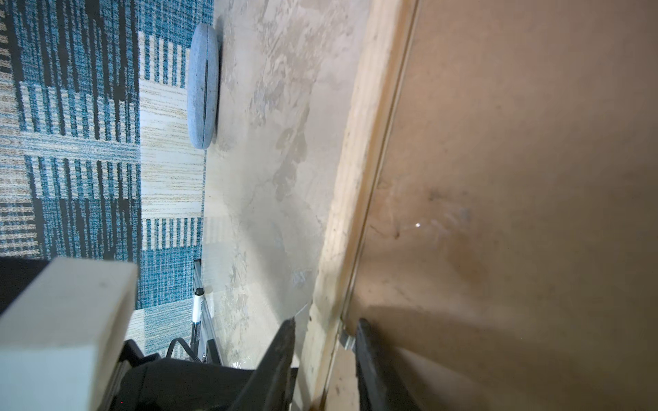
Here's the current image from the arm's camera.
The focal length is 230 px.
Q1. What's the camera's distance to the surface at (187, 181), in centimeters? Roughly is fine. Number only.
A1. 51

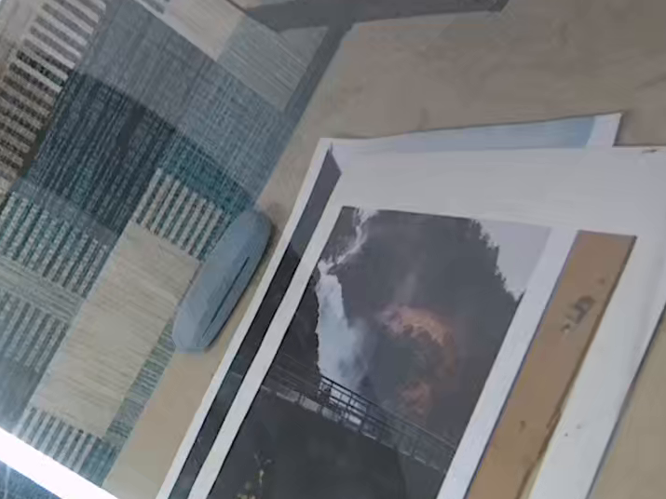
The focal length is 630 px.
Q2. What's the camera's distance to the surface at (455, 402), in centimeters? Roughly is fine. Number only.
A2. 37

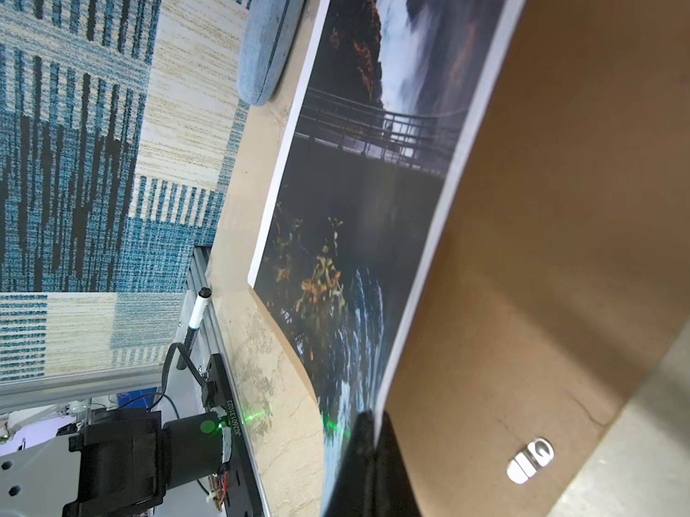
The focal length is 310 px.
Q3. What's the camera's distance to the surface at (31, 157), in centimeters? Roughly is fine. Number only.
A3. 42

